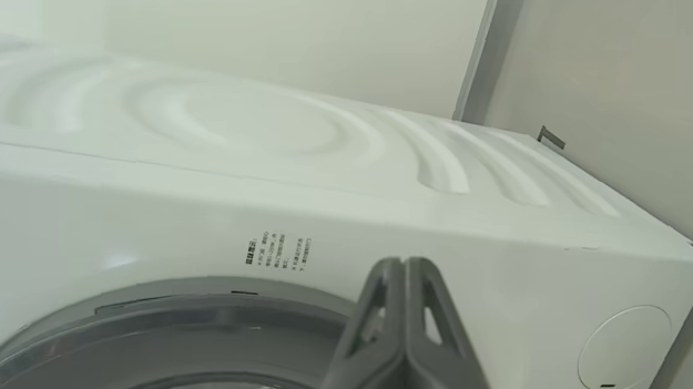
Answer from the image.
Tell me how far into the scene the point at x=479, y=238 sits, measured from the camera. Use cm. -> 41.6 centimetres
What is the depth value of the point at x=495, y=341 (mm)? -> 445 millimetres
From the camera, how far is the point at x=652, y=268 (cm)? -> 44.2 centimetres
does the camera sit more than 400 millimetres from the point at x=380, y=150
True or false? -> true
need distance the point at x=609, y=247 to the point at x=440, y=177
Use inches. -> 6.6 inches
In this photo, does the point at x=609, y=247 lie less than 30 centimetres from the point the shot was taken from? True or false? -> false
